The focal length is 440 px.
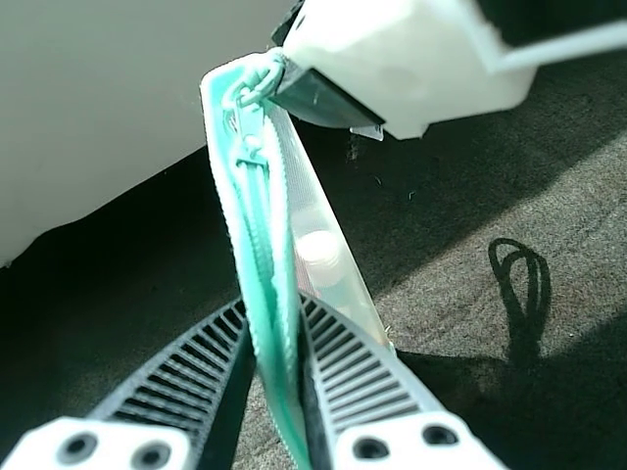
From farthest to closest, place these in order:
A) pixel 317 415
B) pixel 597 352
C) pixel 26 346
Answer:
pixel 26 346 → pixel 597 352 → pixel 317 415

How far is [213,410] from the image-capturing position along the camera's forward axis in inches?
3.38

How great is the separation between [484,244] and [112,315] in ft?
1.017

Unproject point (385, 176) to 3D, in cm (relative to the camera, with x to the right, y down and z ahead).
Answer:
(6.3, -5.1, 39.1)

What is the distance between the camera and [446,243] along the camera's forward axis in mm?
343

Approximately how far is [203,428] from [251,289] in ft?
0.133

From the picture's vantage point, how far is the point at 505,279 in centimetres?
31.8

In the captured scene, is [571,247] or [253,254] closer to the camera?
[253,254]

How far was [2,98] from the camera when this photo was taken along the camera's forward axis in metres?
0.365

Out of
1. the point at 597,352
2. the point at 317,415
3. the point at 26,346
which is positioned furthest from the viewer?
the point at 26,346

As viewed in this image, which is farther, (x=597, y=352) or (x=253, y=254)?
(x=597, y=352)

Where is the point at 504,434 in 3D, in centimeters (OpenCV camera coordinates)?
(11.4, 12.0, 26.8)

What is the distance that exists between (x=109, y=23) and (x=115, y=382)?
28.7cm

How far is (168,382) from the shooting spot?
3.59 inches

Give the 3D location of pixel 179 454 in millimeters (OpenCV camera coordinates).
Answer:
(-21, 34, 68)

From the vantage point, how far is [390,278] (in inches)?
13.33

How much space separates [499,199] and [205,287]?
250 millimetres

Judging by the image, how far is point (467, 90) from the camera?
0.365 feet

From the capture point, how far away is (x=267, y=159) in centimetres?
13.1

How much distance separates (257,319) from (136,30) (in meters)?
0.352

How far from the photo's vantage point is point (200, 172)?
45.4cm

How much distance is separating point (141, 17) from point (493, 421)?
401 mm

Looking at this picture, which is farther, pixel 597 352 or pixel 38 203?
pixel 38 203
